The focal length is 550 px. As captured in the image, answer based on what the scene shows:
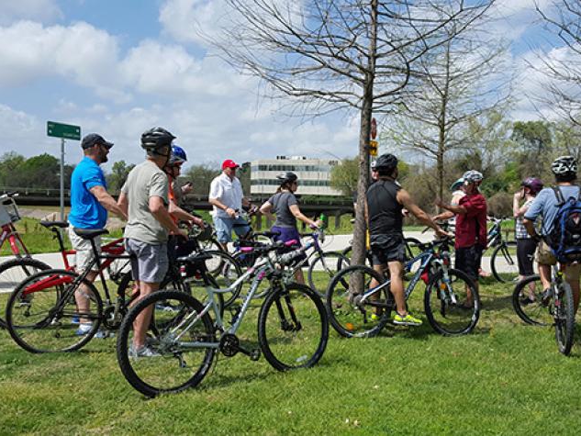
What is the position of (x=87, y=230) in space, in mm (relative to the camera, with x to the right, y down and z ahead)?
(-1925, 122, 5372)

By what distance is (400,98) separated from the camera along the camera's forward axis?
677 centimetres

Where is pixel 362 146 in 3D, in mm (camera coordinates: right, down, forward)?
(875, -874, 6695)

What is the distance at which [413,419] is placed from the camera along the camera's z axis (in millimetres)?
3628

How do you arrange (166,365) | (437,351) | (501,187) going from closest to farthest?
(166,365), (437,351), (501,187)

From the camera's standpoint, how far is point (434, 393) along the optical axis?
13.5 ft

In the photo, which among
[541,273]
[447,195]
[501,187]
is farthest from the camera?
[501,187]

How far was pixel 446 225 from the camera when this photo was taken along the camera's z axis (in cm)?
930

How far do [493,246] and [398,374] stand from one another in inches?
273

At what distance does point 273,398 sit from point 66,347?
7.85 feet

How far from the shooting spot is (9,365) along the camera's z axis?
4.93 metres

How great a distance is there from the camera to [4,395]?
13.5 ft

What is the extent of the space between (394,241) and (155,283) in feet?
8.00

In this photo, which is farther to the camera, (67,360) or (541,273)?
(541,273)

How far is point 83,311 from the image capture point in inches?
207

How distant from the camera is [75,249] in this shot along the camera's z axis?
5651 mm

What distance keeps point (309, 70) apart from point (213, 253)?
2.47 m

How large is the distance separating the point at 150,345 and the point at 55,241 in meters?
12.1

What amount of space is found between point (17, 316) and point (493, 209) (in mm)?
35210

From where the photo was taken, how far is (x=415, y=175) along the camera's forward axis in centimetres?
3515

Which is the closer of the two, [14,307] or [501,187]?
[14,307]

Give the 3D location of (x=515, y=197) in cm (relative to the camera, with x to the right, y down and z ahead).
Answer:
(342, -31, 820)

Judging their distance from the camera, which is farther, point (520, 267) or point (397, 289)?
point (520, 267)
